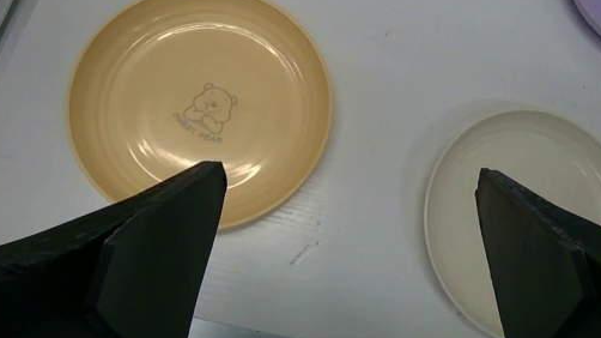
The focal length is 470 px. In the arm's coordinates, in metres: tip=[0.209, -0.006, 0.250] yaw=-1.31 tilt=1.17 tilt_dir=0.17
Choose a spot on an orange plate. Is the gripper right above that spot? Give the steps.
Orange plate: at (199, 102)
Spot straight below the gripper: (295, 225)
Gap right in the image ≈ -0.082 m
Gap up in the image ≈ 0.096 m
Image right, in the arm's axes = (cos(yaw), sin(yaw)) = (cos(-1.31), sin(-1.31)) = (0.258, -0.966)
Image up, in the arm's axes = (-sin(yaw), cos(yaw)) = (0.966, 0.258)
Move = gap right * image right + gap up * image up = -0.082 * (0.258, -0.966) + 0.096 * (0.966, 0.258) = (0.072, 0.104) m
Target = tip + move = (0.209, -0.006) + (0.072, 0.104) = (0.281, 0.098) m
Length of the move = sqrt(0.072^2 + 0.104^2) = 0.126 m
Lined up (within 0.02 m)? 0.126 >= 0.02, so no
